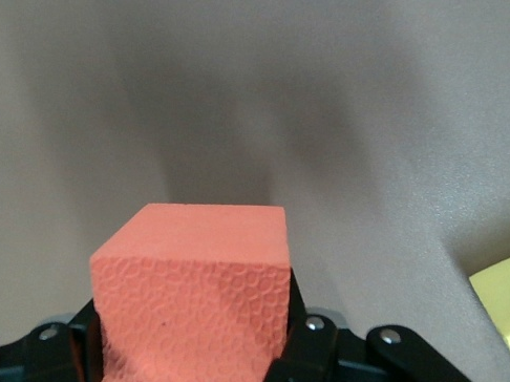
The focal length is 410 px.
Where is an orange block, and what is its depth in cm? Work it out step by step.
Location: (191, 280)
Edges: (93, 295), (288, 295)
Span in the image = 288 − 93 = 195 px
Real span ≈ 5.7 cm
Depth = focal length × real span / span in the image = 410 × 5.7 / 195 = 12.0 cm
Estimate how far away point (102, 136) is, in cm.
27.5
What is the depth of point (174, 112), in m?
0.256
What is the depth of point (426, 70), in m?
0.208
